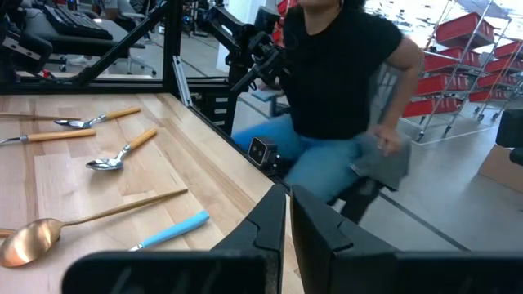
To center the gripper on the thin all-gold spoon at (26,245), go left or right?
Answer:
Left for the thin all-gold spoon at (26,245).
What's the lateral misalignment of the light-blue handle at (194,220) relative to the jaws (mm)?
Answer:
About 98 mm left, I think.
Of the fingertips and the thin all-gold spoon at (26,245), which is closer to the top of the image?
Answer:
The fingertips are nearer the top of the image than the thin all-gold spoon at (26,245).
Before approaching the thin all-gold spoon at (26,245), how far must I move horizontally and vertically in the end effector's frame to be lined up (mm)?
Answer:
It's 246 mm left and 123 mm down in the gripper's frame.
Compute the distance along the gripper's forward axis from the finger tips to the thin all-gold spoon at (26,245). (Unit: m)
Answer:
Around 0.115 m forward.
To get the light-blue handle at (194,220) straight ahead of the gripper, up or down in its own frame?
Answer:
To aim directly at the light-blue handle at (194,220), the end effector must shift, in its own frame, down.
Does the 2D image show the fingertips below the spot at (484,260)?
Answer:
No.
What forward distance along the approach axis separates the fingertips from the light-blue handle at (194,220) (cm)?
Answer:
Around 18.8 cm forward.
